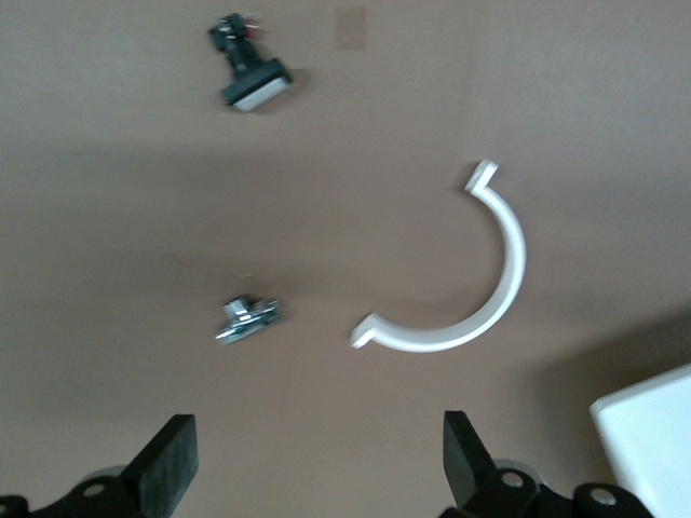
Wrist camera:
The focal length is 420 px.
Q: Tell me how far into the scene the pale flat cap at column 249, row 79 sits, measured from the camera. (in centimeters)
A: About 30.3 cm.
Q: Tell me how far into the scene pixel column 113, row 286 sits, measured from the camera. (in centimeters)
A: About 39.2 cm.
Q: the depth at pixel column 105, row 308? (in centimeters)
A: About 39.9 cm.
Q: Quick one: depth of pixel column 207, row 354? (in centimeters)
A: About 41.2 cm.
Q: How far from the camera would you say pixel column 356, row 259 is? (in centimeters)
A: About 37.6 cm.
